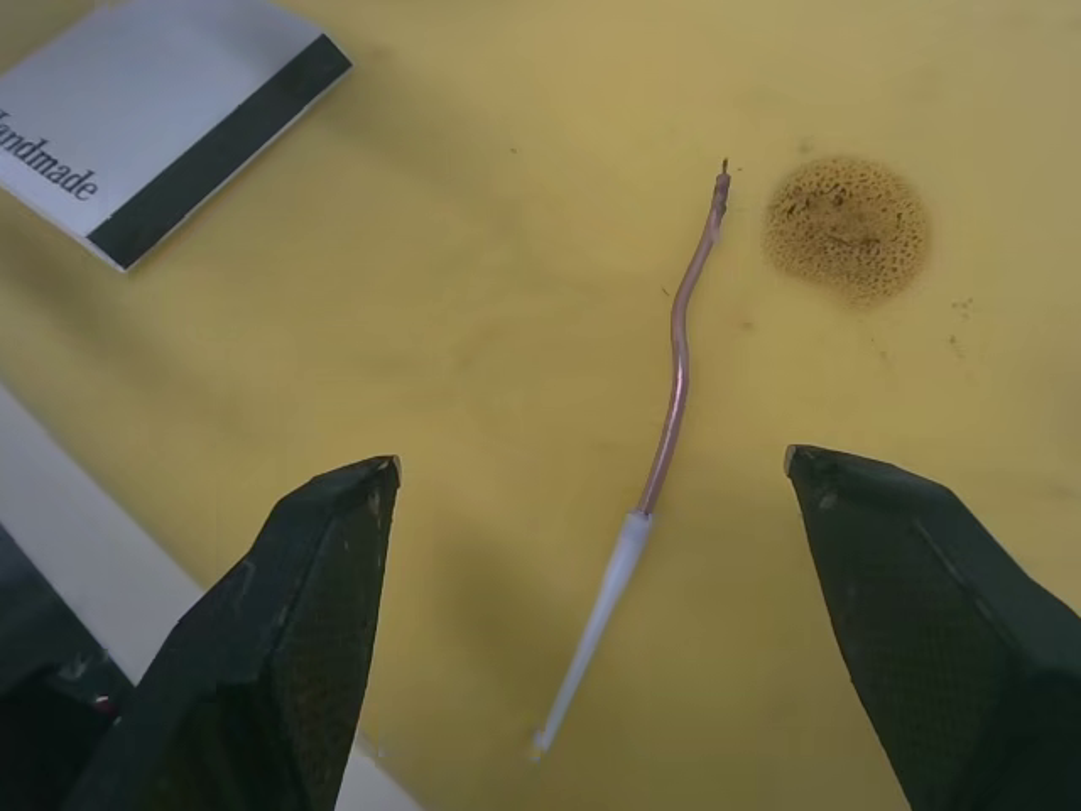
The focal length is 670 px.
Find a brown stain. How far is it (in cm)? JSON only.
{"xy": [845, 227], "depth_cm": 15.4}
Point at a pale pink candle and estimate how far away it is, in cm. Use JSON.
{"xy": [679, 382], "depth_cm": 14.2}
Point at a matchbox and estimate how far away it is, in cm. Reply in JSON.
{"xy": [171, 119], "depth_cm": 17.2}
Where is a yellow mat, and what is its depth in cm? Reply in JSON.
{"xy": [423, 338], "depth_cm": 15.0}
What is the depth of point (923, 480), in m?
0.081
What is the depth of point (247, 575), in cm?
6.8
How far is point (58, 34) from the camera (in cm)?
18.9
